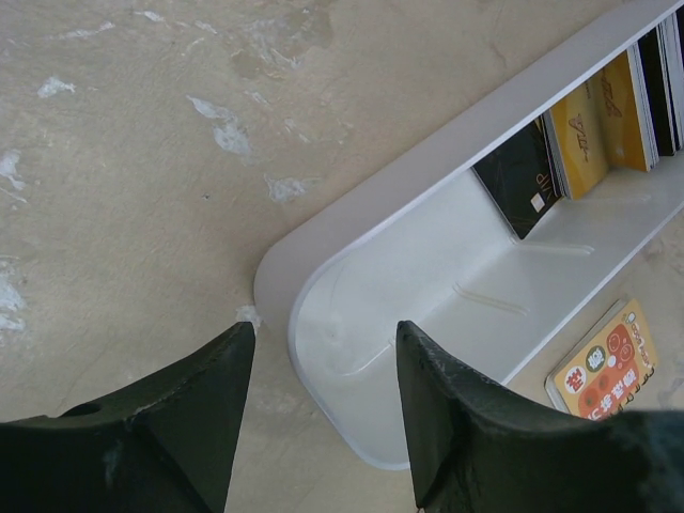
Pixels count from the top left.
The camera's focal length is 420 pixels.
sensor-to-point (195, 469) distance: 8.7 cm
3D dist point (654, 198) to point (71, 322): 31.6 cm
camera depth of point (654, 198): 24.1 cm
range to point (377, 110): 23.2 cm
distant one of point (617, 305), point (71, 322): Point (617, 305)
estimated depth of point (324, 362): 23.9 cm
